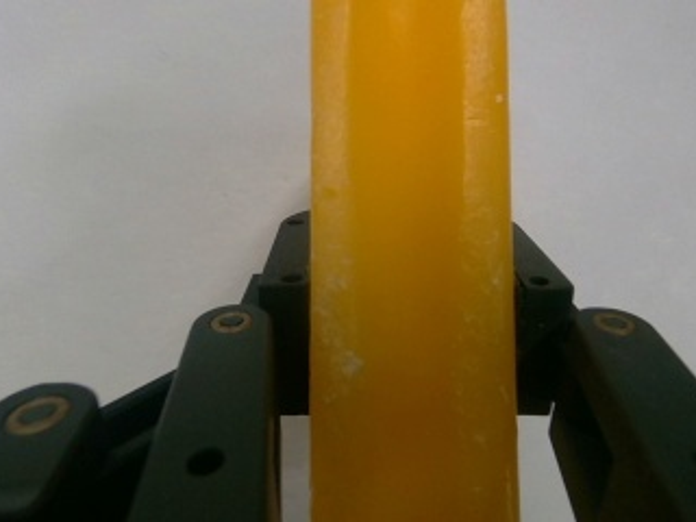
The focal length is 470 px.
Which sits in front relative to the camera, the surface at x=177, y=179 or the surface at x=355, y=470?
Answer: The surface at x=355, y=470
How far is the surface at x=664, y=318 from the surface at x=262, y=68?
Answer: Roughly 17.0 cm
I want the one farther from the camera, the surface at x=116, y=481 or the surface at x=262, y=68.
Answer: The surface at x=262, y=68
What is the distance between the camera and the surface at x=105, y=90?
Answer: Roughly 15.1 cm
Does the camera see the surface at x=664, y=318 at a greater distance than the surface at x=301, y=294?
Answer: Yep
